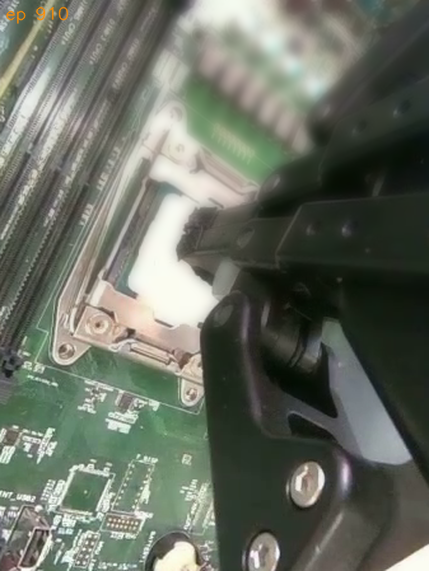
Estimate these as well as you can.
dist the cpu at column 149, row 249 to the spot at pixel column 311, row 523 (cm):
13
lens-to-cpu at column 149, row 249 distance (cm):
18
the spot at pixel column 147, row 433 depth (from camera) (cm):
20
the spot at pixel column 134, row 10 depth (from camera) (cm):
17
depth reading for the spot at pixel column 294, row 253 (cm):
9
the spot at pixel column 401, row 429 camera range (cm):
7
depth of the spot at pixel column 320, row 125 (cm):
11
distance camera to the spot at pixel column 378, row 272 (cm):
7
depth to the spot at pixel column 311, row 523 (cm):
7
